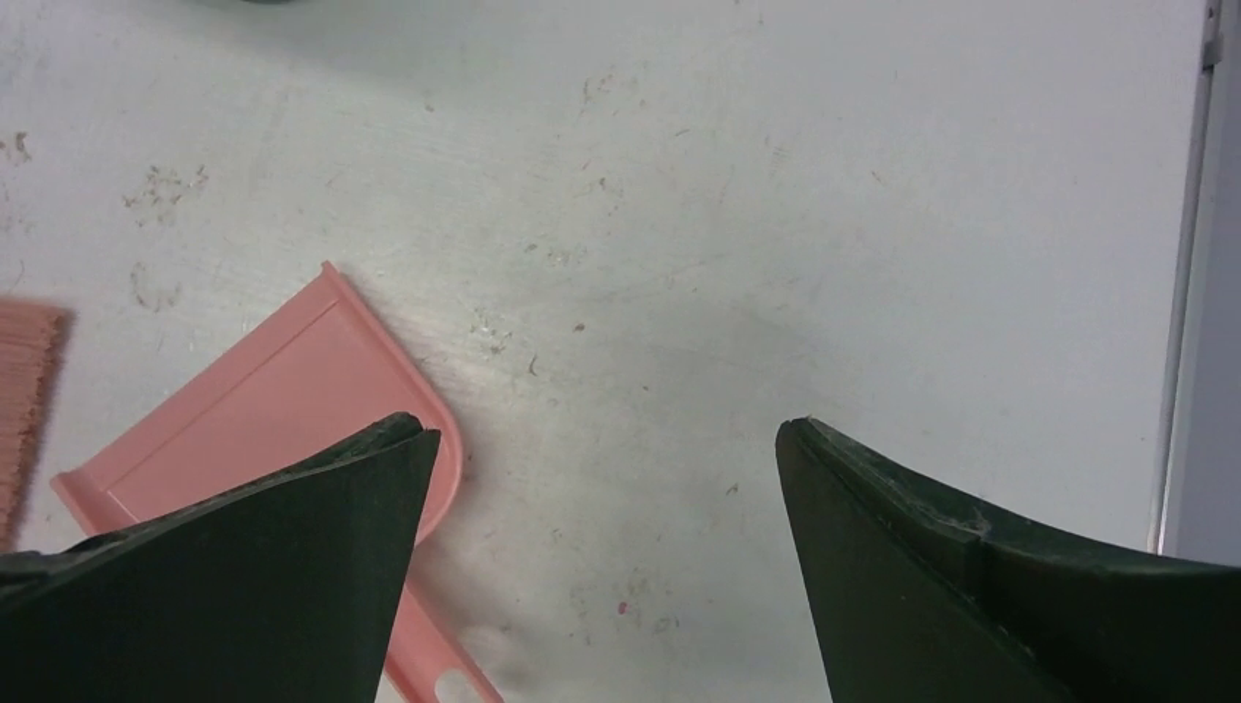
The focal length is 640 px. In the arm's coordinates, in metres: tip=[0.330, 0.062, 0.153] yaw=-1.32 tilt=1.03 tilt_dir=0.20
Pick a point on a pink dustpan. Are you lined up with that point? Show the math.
Pink dustpan: pixel (316, 374)
Spot straight below the gripper: (576, 438)
Gap right in the image ≈ -0.119 m
Gap up in the image ≈ 0.028 m
Image right, in the arm's axes = (cos(yaw), sin(yaw)) = (cos(-1.32), sin(-1.32)) = (0.248, -0.969)
Image up, in the arm's axes = (-sin(yaw), cos(yaw)) = (0.969, 0.248)
Move = gap right × image right + gap up × image up = -0.119 × (0.248, -0.969) + 0.028 × (0.969, 0.248) = (-0.002, 0.122) m
Target = tip + move = (0.330, 0.062) + (-0.002, 0.122) = (0.328, 0.184) m
Distance to move = √((-0.002)² + 0.122²) = 0.122 m
Lined up (within 0.02 m)? 0.122 ≥ 0.02, so no
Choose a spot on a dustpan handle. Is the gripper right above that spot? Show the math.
Dustpan handle: pixel (425, 651)
Spot straight below the gripper: (576, 438)
Gap right in the image ≈ -0.061 m
Gap up in the image ≈ -0.086 m
Image right, in the arm's axes = (cos(yaw), sin(yaw)) = (cos(-1.32), sin(-1.32)) = (0.248, -0.969)
Image up, in the arm's axes = (-sin(yaw), cos(yaw)) = (0.969, 0.248)
Move = gap right × image right + gap up × image up = -0.061 × (0.248, -0.969) + (-0.086) × (0.969, 0.248) = (-0.098, 0.038) m
Target = tip + move = (0.330, 0.062) + (-0.098, 0.038) = (0.232, 0.100) m
Distance to move = √((-0.098)² + 0.038²) = 0.105 m
Lined up (within 0.02 m)? 0.105 ≥ 0.02, so no
